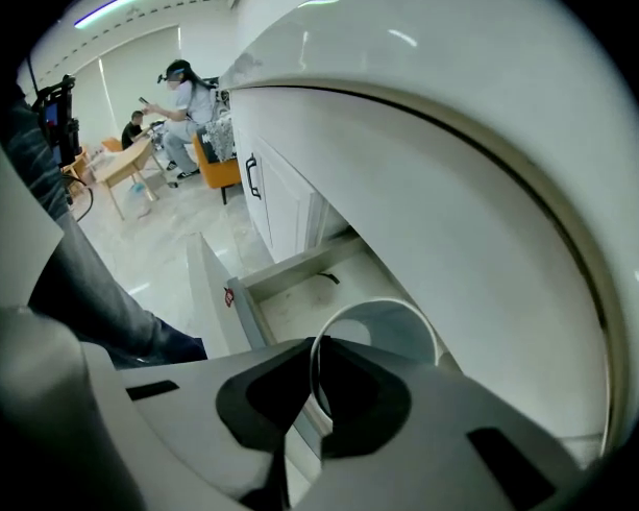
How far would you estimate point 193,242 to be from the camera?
0.116 meters

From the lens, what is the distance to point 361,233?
0.126 m

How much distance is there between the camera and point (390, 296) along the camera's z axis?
243 millimetres

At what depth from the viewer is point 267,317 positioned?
20.7 cm

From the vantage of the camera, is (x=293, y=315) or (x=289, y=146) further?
(x=293, y=315)

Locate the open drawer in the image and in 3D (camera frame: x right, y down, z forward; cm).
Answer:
[299,300], at (-2.9, 6.7, 22.6)

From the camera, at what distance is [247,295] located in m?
0.158

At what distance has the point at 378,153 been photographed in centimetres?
7.9

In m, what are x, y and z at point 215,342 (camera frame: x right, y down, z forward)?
(-0.064, 0.053, 0.078)

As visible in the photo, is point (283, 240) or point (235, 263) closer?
point (283, 240)

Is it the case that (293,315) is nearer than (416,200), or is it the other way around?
(416,200)

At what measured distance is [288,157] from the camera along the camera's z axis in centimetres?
18.9

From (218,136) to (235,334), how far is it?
3.523 feet

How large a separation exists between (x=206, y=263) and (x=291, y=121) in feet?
0.554

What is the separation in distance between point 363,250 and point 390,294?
0.297 feet

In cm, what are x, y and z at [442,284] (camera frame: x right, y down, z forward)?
(6.9, 1.6, 7.4)

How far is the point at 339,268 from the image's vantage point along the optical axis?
26.0 cm

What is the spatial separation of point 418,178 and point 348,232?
17.8cm

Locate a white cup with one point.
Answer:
(388, 327)
